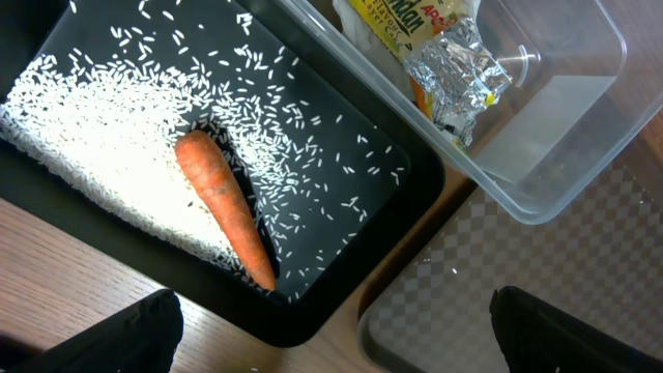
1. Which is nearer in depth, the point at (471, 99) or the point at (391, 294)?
point at (471, 99)
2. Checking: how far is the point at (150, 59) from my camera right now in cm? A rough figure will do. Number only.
22
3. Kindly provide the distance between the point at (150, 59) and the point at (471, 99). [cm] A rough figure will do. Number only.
22
